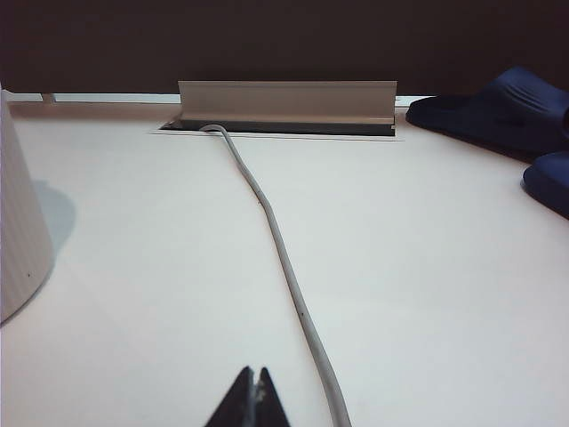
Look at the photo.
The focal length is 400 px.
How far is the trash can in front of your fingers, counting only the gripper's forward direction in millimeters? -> 179 millimeters
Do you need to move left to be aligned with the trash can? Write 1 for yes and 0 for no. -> 1
